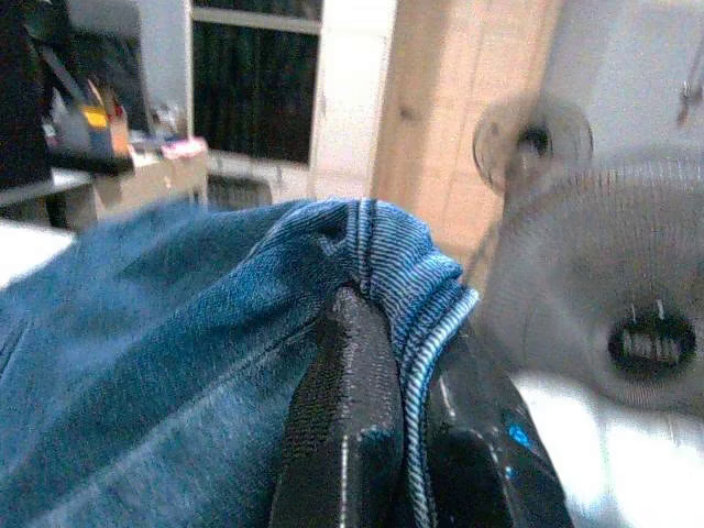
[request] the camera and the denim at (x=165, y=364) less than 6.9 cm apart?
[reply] no
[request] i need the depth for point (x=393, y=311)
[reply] It's roughly 7.7 cm from the lens.
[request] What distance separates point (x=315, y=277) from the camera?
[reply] 10.0 cm from the camera.
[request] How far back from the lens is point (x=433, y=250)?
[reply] Roughly 8.8 cm.
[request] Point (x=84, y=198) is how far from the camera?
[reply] It's 109.9 cm away.
